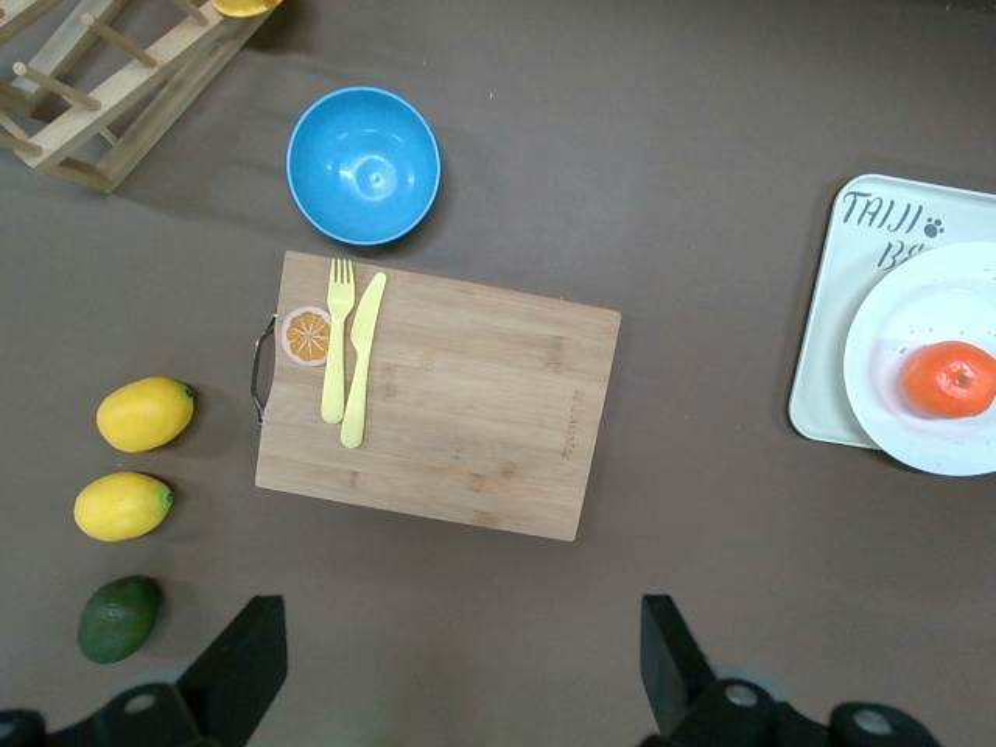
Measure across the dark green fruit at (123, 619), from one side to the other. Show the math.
Physical span ≈ 6.6 cm
Opposite edges: (87, 602), (150, 633)
Apparent span = √((150 - 87)² + (633 - 602)²) = 70 px
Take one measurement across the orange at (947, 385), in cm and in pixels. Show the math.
Physical span ≈ 7.3 cm
Opposite edges: (947, 341), (947, 417)
Apparent span = 417 - 341 = 76 px
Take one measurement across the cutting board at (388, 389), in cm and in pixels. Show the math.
Physical span ≈ 32.3 cm
Opposite edges: (275, 369), (598, 427)
Apparent span = √((598 - 275)² + (427 - 369)²) = 328 px
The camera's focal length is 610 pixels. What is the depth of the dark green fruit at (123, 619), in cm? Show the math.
Distance from the camera = focal length × physical span / apparent span = 610 × 6.6 / 70 = 57.5 cm
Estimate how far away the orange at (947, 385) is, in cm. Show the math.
Distance from the camera = focal length × physical span / apparent span = 610 × 7.3 / 76 = 58.6 cm
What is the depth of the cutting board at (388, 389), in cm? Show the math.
Distance from the camera = focal length × physical span / apparent span = 610 × 32.3 / 328 = 60.1 cm
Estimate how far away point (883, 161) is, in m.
0.586
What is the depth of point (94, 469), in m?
0.613
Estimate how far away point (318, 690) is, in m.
0.647
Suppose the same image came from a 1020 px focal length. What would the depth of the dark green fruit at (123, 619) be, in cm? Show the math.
Distance from the camera = focal length × physical span / apparent span = 1020 × 6.6 / 70 = 96.2 cm
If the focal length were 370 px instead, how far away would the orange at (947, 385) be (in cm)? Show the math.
Distance from the camera = focal length × physical span / apparent span = 370 × 7.3 / 76 = 35.5 cm
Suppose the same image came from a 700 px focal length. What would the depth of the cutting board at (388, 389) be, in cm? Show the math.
Distance from the camera = focal length × physical span / apparent span = 700 × 32.3 / 328 = 68.9 cm
